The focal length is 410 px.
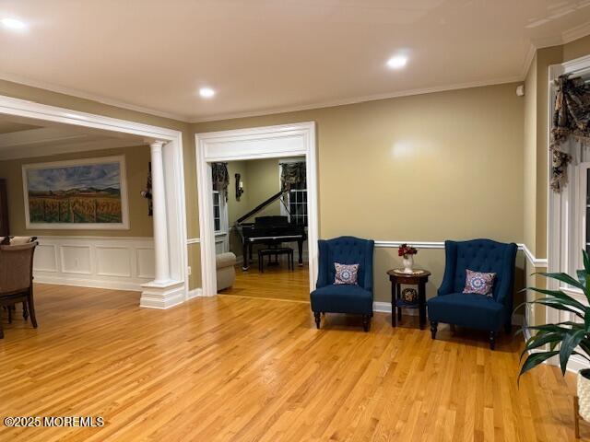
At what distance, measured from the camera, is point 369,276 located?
451cm

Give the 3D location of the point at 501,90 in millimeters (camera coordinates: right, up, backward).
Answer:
(2173, 1376, -4293)

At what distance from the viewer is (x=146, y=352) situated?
387cm

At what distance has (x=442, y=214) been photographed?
462cm

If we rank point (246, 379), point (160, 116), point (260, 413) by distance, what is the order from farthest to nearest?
point (160, 116) → point (246, 379) → point (260, 413)

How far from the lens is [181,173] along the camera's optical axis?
5.79 metres

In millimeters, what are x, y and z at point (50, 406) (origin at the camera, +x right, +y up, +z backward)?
(-1719, -1305, -2859)

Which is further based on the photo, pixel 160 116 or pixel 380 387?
pixel 160 116

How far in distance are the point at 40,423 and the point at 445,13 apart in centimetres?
379

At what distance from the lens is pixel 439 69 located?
12.8 feet

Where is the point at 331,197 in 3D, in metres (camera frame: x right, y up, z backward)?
(0.46, 0.30, -5.18)

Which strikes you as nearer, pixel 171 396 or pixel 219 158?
pixel 171 396

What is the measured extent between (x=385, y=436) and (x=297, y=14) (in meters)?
2.67

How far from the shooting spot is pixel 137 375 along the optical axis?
11.0 ft

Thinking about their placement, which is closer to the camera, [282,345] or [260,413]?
[260,413]

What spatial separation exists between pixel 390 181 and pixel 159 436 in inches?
140

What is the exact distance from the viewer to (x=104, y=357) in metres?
3.76

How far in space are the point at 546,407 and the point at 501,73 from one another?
10.0 feet

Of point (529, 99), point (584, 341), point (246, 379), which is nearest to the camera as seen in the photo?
point (584, 341)

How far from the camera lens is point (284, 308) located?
5332 millimetres

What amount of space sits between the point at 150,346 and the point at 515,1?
4110mm

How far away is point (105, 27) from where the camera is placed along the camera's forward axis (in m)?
2.76

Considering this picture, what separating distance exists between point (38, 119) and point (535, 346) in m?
4.53
